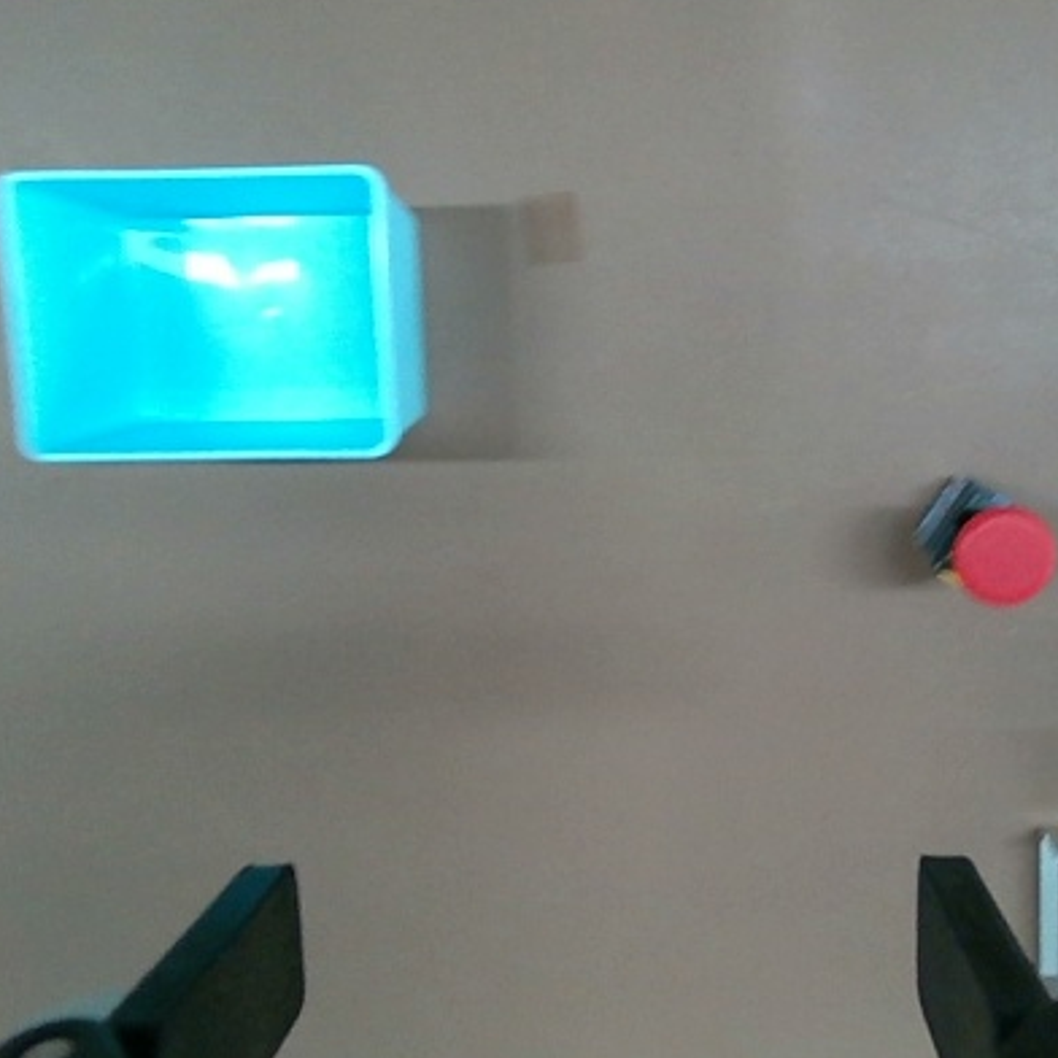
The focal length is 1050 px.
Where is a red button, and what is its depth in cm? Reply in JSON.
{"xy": [999, 551], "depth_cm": 39.1}
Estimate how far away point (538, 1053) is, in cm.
50.7
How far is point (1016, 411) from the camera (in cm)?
45.8
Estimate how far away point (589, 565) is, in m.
0.472
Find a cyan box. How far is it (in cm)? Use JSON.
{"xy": [400, 317], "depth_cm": 41.2}
